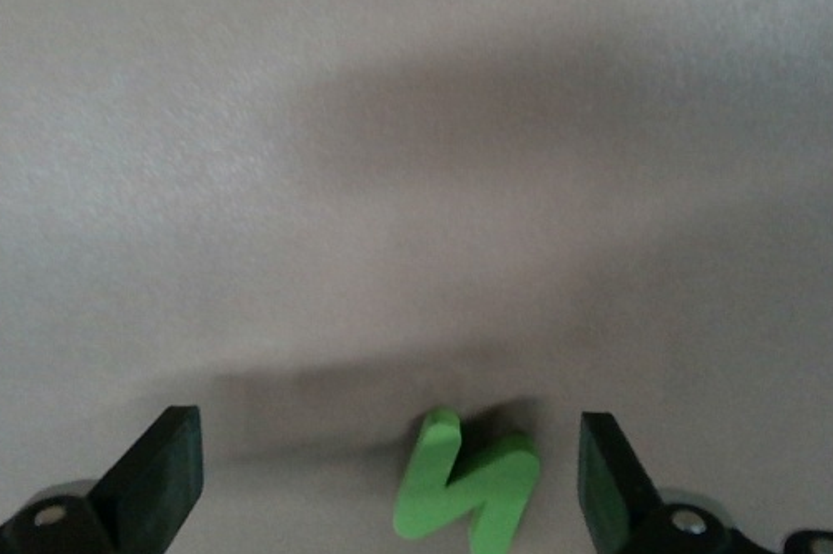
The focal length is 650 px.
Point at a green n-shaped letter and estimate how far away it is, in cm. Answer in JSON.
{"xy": [490, 483], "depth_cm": 15.8}
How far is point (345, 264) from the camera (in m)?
0.16
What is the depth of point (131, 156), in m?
0.16
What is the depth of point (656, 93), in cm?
15.6
